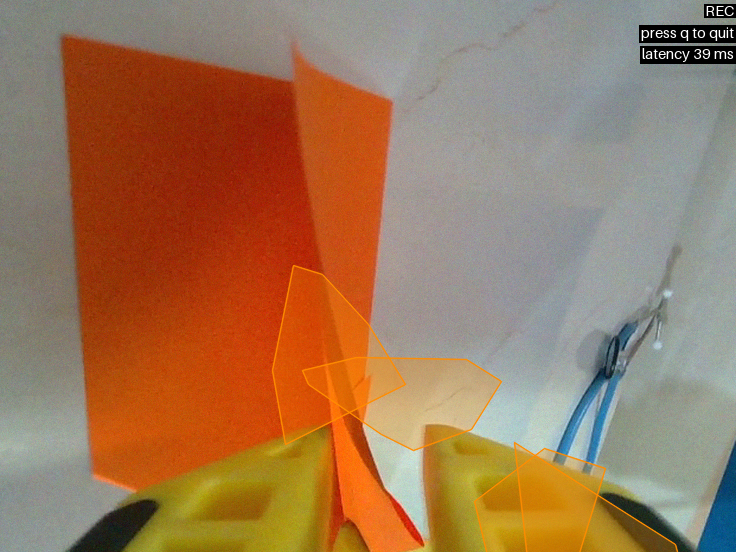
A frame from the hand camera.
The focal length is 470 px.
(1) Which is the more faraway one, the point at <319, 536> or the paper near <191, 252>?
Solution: The paper near <191, 252>
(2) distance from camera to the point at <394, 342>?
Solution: Approx. 19.6 centimetres
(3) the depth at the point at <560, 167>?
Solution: Approx. 27.1 centimetres
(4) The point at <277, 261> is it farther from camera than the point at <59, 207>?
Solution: Yes
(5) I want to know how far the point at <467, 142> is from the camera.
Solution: Approx. 19.6 centimetres
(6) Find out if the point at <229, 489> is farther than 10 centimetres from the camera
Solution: No
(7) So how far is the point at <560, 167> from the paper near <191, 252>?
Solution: Approx. 22.7 centimetres
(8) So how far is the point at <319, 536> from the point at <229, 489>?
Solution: Approx. 1.9 centimetres
